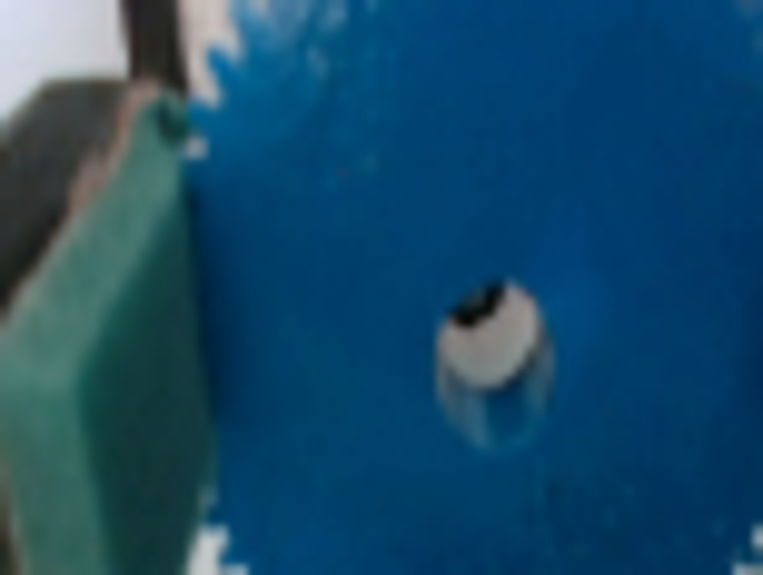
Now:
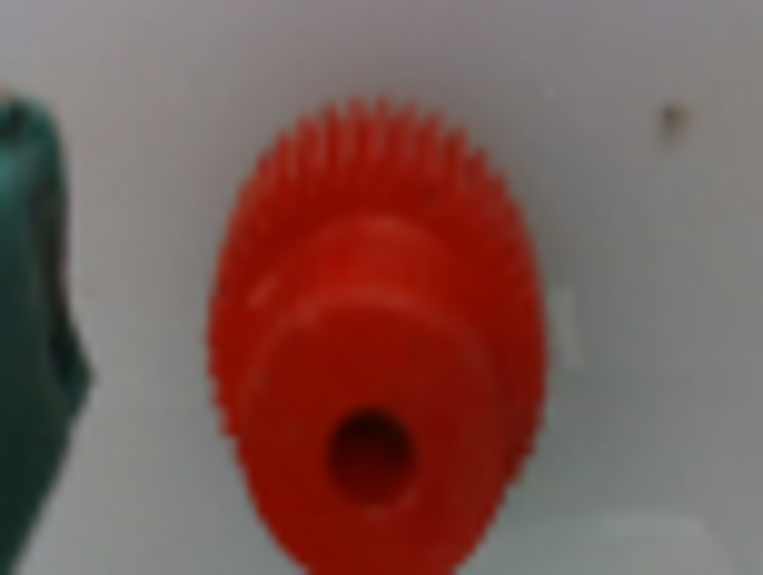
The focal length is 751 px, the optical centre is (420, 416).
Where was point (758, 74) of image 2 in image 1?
out of view
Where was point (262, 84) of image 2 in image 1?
out of view
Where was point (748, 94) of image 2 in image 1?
out of view
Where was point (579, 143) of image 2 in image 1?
out of view
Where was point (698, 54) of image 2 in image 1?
out of view
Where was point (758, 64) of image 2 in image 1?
out of view
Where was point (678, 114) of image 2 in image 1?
out of view
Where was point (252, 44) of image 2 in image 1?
out of view
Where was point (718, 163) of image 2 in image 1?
out of view
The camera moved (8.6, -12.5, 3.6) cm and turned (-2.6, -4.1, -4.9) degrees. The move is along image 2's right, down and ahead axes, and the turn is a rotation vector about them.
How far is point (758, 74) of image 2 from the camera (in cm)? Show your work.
In image 1: out of view, so can't triangulate
Estimated depth ~ 22.8 cm
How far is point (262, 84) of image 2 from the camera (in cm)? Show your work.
In image 1: out of view, so can't triangulate
Estimated depth ~ 23.4 cm
